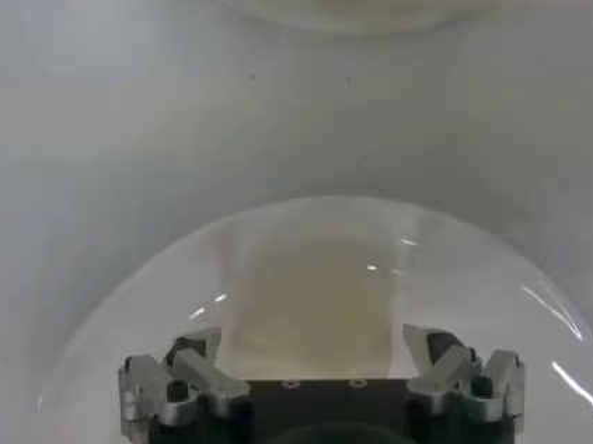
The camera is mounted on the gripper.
Input: What's the range from the camera to the spot at pixel (x=481, y=181)?
Output: It's about 25.7 cm away.
Input: Now find how far the spot at pixel (x=351, y=165) is from the spot at pixel (x=173, y=191).
Output: They're about 9.6 cm apart.
Input: How far into the scene is the spot at pixel (x=418, y=154), counting from the camera?
Output: About 25.4 cm from the camera.
Input: Work out how far the spot at pixel (x=418, y=154) is from the spot at pixel (x=481, y=181).
Output: It comes to 3.9 cm.
Input: Depth estimate for the spot at pixel (x=351, y=165), please.
Output: About 25.1 cm from the camera.
Input: Give the depth of the spot at pixel (x=173, y=191) relative to the camera.
Output: 24.3 cm or so.
Input: I want to know how far the spot at pixel (x=574, y=229) is from the spot at pixel (x=191, y=144).
Output: Straight line: 21.8 cm.
